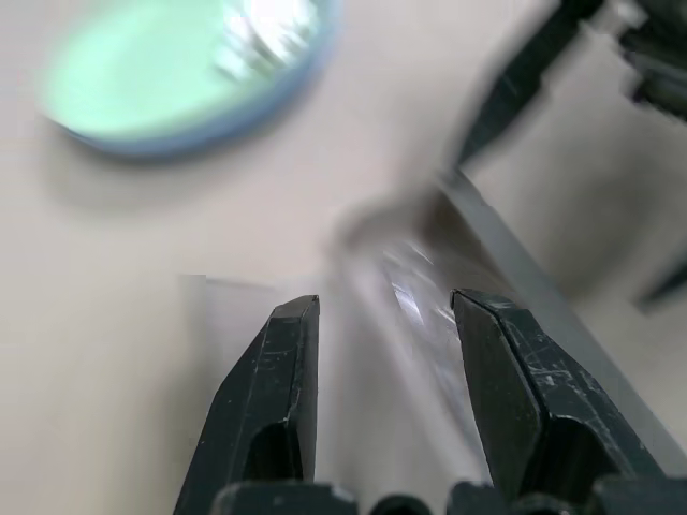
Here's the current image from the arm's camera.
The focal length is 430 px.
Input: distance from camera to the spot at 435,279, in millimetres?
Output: About 170 mm from the camera.
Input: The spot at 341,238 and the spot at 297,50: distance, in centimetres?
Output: Straight line: 12.2 cm.
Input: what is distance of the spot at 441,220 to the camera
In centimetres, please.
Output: 18.1 cm, roughly.
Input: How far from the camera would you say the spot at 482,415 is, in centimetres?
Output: Around 8.3 cm.
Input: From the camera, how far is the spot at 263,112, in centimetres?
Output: About 23.0 cm.
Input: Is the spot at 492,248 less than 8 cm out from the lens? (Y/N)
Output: N
